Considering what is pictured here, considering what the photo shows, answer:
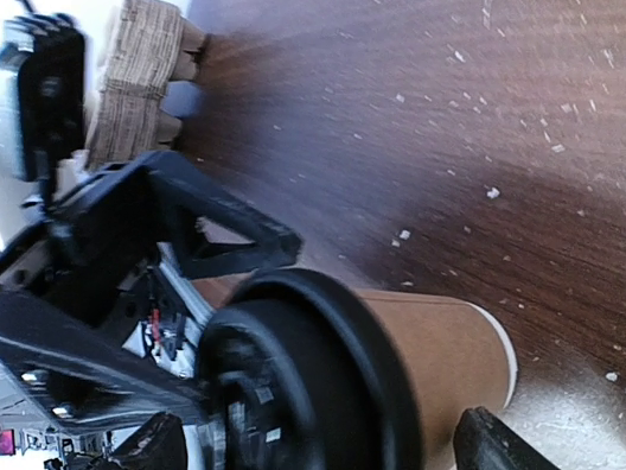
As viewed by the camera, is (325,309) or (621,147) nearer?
(325,309)

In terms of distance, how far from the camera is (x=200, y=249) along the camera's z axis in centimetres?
19.8

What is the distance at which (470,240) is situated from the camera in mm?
165

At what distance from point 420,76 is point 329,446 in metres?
0.176

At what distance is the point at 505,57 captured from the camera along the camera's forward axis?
0.496ft

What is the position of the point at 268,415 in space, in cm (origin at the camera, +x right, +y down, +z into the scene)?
(-1.1, 4.3, 9.0)

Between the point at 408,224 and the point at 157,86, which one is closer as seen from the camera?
the point at 408,224

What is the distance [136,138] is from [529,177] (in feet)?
1.290

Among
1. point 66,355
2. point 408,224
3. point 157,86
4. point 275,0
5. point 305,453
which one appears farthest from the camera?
point 157,86

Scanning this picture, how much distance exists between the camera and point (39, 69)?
0.100m

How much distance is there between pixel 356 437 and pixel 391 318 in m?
0.035

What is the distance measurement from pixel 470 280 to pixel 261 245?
91mm

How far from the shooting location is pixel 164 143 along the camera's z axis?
0.444 m

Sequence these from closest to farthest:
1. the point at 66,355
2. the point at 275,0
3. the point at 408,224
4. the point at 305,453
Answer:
the point at 305,453, the point at 66,355, the point at 408,224, the point at 275,0

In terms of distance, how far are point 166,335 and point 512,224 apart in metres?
0.389

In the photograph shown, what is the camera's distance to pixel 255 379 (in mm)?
96

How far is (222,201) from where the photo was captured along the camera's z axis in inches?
6.56

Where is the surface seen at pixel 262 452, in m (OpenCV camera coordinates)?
(-0.013, 0.056, 0.092)

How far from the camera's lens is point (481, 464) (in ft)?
0.253

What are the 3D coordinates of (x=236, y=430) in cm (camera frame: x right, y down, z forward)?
(-2.2, 5.6, 10.4)

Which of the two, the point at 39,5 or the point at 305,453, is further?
the point at 39,5

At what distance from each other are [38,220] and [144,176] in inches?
2.10

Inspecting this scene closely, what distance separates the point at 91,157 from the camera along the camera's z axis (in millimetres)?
382
